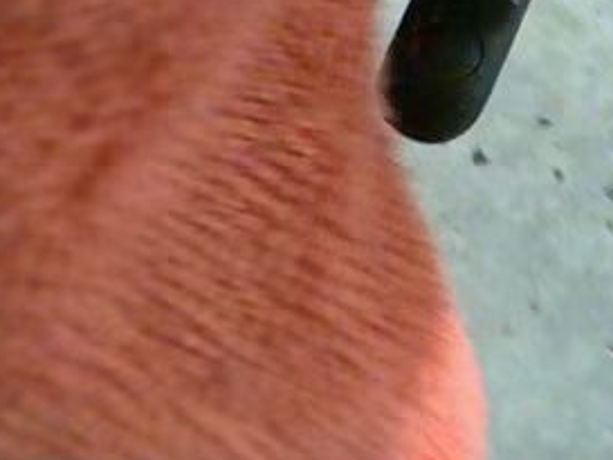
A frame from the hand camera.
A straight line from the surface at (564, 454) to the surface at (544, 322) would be 6.7 cm long.
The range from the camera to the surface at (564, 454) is 49.6 cm.
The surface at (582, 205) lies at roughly 50.2 cm from the camera.
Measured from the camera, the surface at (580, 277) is 50.0 cm away.
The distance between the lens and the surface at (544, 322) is 49.8 cm.
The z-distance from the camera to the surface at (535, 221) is 50.0 cm.
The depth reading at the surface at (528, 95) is 50.3 cm.
